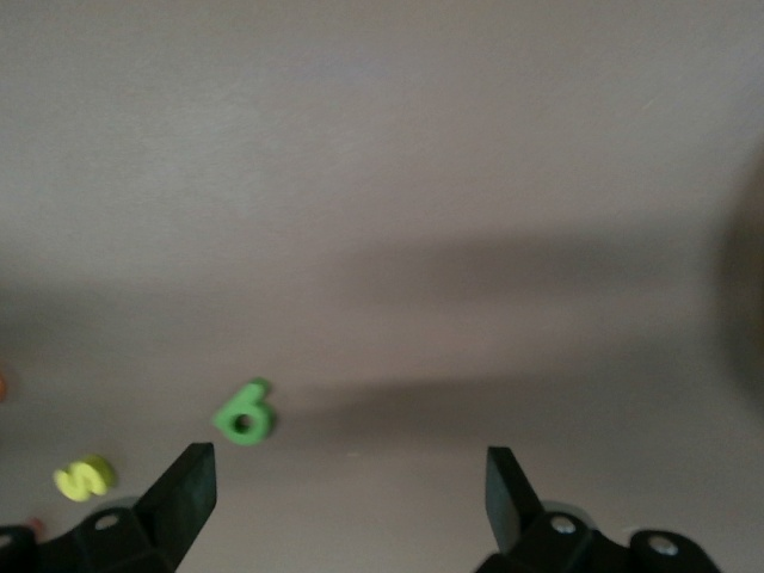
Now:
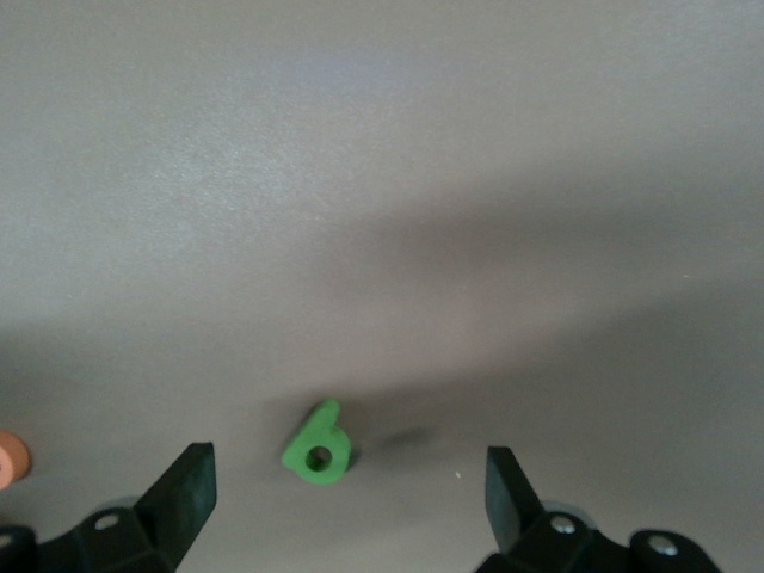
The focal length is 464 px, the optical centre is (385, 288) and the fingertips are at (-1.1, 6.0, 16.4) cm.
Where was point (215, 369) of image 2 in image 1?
[169, 339]
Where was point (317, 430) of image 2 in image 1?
[246, 401]
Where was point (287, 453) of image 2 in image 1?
[216, 415]
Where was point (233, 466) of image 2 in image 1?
[170, 419]
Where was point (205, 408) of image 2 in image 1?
[155, 369]
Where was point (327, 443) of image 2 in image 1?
[253, 413]
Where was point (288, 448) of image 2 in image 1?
[218, 411]
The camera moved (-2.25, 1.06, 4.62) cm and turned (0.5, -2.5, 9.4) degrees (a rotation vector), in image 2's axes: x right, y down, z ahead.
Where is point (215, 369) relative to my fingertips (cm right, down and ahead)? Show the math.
Same point in image 1: (169, 339)
Lens distortion: small, but the shift is too small to rely on once the turn is undone
Estimated depth ≈ 18.9 cm
Right of the camera = (x - centre x) × depth / focal length = (215 - 385) × 18.9 / 464 = -6.9 cm
Down from the camera = (y - centre y) × depth / focal length = (369 - 288) × 18.9 / 464 = 3.3 cm
Offset = (right, down, depth) - fingertips = (-6.9, 3.3, 18.9) - (-1.1, 6.0, 16.4) = (-5.8, -2.7, 2.5) cm
Is that point where the fingertips would close? no
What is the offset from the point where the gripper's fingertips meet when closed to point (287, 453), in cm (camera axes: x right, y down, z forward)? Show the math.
Same point in image 1: (216, 415)
Lens distortion: small
Without the rotation = (216, 415) rotated by (-0.5, 2.5, -9.4) degrees = (261, 442)
Disparity in x = 261 - 287 = -26 px
Pixels from centre = 261 - 385 = -124 px
Depth = (focal length × move right - pixels from centre × move ahead) / disparity = (464 × (-2.25) - (-124) × 4.62) / (-26) = (-1044 - (-572.88)) / (-26) = -471.12 / (-26) = 18.1 cm
Right of the camera = (x - centre x) × depth / focal length = (287 - 385) × 18.1 / 464 = -3.8 cm
Down from the camera = (y - centre y) × depth / focal length = (453 - 288) × 18.1 / 464 = 6.4 cm
Offset = (right, down, depth) - fingertips = (-3.8, 6.4, 18.1) - (-1.1, 6.0, 16.4) = (-2.7, 0.4, 1.7) cm
Is that point where the fingertips would close? no
